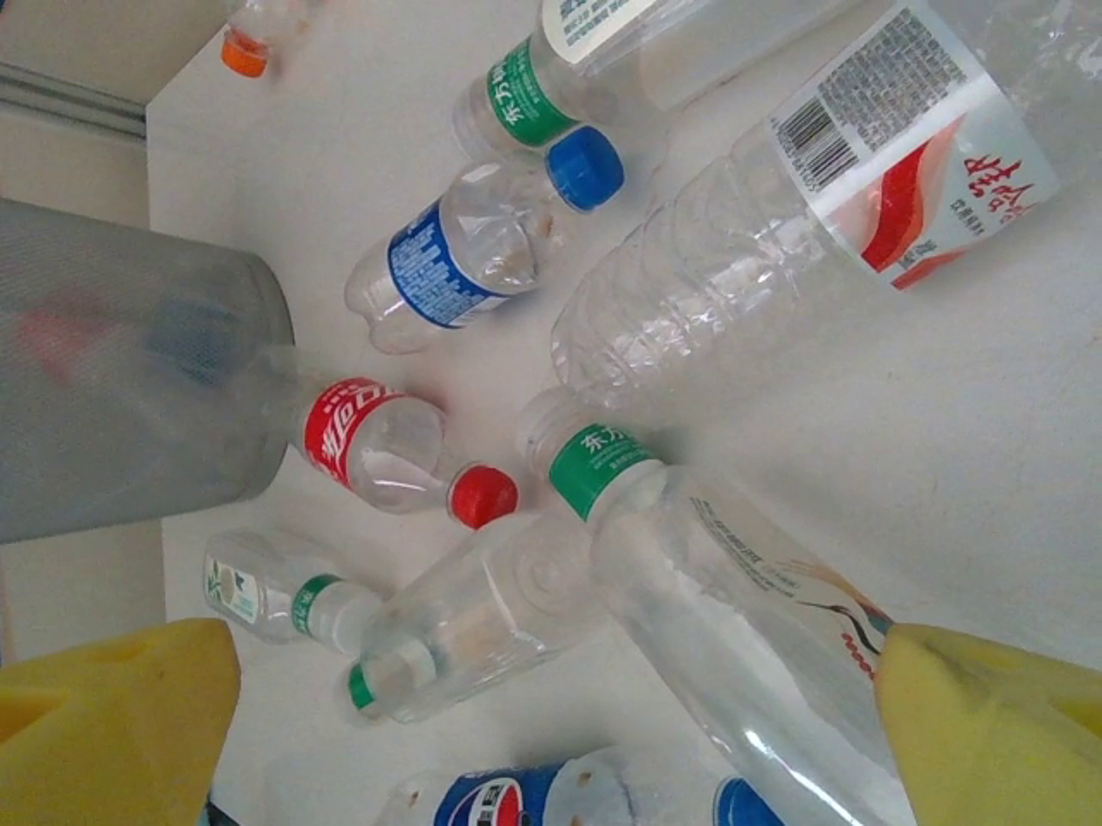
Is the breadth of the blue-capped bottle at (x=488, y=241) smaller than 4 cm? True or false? false
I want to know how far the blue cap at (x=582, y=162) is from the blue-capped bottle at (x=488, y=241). 5.3 cm or so.
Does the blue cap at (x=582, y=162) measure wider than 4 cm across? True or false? false
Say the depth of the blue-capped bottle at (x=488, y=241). Maybe 29.3 cm.
